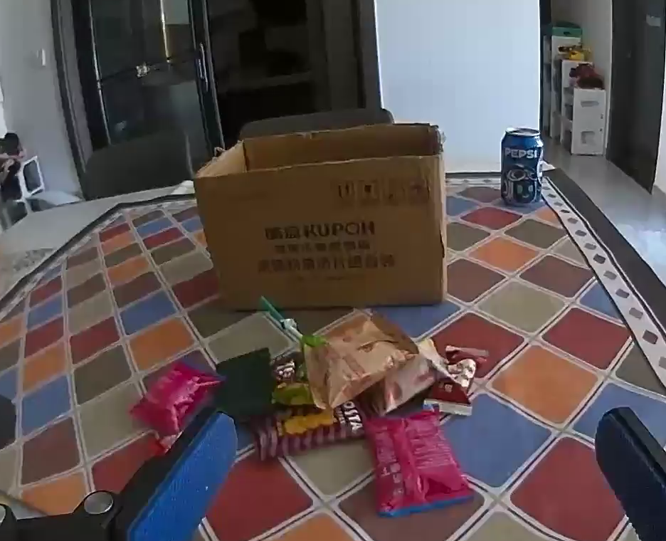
How far does the camera sit from the spot at 534,398?
[A] 0.146 m [B] 0.291 m
[B]
How far is the spot at 370,474 from me, looking through this camera?
[A] 0.264 m [B] 0.146 m
[A]
Depth order question: does the spot at 570,94 come after the spot at 274,31 going away from the camera?
[A] No [B] Yes
[B]
What is the depth value of the spot at 346,495?
[A] 0.672 m [B] 0.154 m [C] 0.251 m [D] 0.411 m
[C]
The spot at 468,509 — depth?
[A] 0.220 m [B] 0.136 m
[A]
Give the depth of the spot at 76,473 relative to the camera.
[A] 0.288 m [B] 0.529 m
[A]
Calculate the distance from the spot at 274,31 to the spot at 468,509.
[A] 2.169 m [B] 1.283 m
[A]
